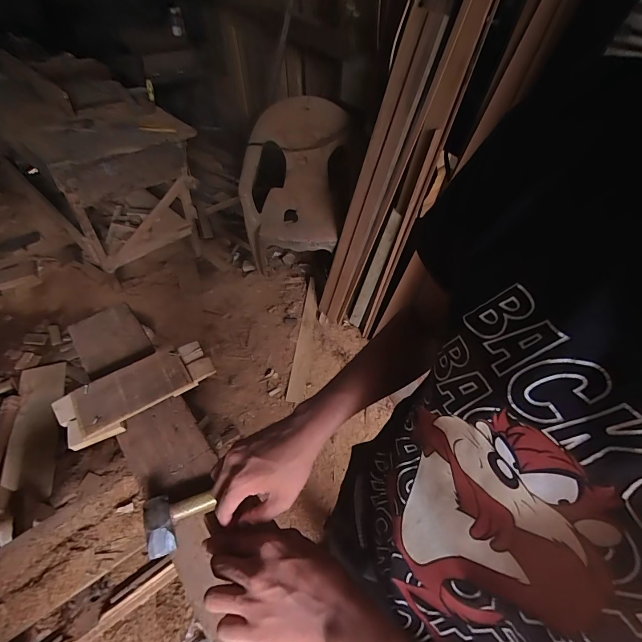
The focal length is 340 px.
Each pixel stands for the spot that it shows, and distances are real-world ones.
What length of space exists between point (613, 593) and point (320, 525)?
4.020 feet

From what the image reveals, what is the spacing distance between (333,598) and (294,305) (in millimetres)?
1475

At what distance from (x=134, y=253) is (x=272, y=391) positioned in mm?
866

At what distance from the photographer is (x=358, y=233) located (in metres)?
1.57

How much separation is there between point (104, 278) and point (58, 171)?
1.863 feet

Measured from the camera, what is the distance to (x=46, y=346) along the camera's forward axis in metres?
1.36

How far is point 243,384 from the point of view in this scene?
1.49m

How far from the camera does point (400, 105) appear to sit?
125.2cm

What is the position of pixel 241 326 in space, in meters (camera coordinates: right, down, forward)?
(-0.387, 0.027, 1.639)

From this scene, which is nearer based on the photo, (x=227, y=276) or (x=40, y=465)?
(x=40, y=465)

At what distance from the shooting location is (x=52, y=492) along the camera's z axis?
1135mm

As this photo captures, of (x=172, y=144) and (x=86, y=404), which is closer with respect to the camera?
(x=86, y=404)

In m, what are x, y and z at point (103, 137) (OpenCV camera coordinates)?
(-0.705, -0.594, 1.098)

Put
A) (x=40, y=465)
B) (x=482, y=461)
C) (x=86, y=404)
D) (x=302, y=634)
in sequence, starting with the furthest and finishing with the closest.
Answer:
(x=40, y=465)
(x=86, y=404)
(x=302, y=634)
(x=482, y=461)

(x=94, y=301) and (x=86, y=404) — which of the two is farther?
(x=94, y=301)

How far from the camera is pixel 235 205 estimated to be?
200.8 centimetres

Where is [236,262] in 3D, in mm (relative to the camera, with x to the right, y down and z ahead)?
(-462, -323, 1853)

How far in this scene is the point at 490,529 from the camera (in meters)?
0.24

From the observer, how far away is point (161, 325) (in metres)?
1.53

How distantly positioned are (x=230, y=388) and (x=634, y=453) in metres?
1.44

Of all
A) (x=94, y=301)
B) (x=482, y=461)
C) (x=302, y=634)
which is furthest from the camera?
(x=94, y=301)

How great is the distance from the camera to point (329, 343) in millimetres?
1660

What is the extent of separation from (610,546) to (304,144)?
179.1 cm
